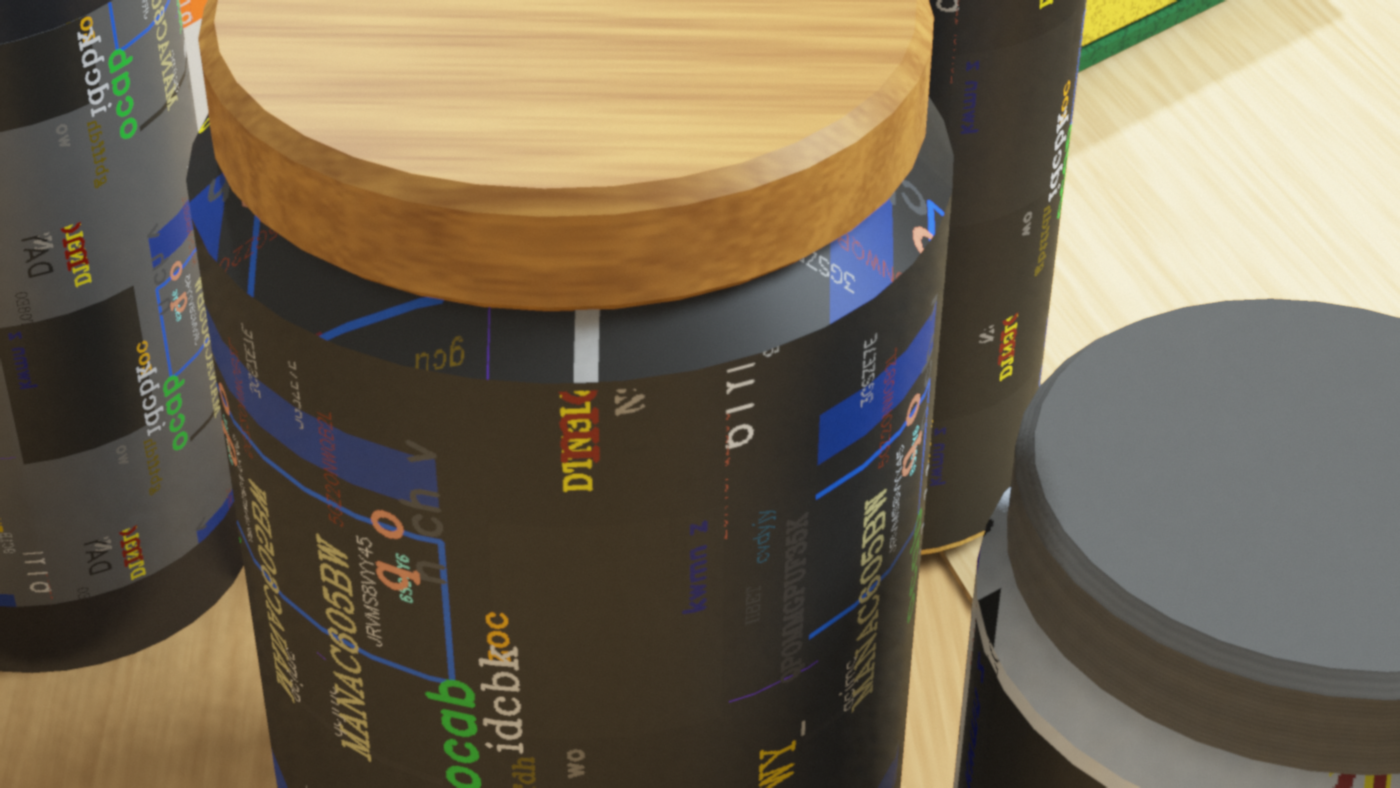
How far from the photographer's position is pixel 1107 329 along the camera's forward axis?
464 millimetres

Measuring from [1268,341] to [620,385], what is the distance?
0.281 ft

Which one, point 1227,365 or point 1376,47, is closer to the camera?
point 1227,365

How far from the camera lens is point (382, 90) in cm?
24.8

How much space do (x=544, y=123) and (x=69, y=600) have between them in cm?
17.4

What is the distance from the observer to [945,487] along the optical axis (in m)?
0.398

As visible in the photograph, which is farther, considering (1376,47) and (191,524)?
(1376,47)

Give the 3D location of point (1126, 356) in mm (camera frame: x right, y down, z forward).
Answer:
(50, -4, 281)

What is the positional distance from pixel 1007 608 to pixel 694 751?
4.0 cm

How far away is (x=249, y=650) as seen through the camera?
39.5 cm

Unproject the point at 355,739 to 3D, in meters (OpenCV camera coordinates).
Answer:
(-0.041, 0.042, 0.287)

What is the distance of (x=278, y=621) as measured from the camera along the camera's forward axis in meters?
0.288

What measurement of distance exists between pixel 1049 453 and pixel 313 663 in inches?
3.57

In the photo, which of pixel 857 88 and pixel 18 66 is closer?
pixel 857 88

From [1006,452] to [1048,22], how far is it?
0.083 metres

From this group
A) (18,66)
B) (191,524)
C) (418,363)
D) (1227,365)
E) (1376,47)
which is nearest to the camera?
(418,363)

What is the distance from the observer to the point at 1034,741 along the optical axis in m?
0.265

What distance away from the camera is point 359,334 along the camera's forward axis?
9.70 inches

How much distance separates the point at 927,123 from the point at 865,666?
0.220 ft

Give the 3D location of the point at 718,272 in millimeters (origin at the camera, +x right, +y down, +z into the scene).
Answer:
(2, -12, 242)

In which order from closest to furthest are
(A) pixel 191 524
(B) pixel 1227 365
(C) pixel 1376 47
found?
(B) pixel 1227 365 < (A) pixel 191 524 < (C) pixel 1376 47

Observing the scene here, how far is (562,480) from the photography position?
25.0cm

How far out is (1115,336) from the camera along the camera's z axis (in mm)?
284
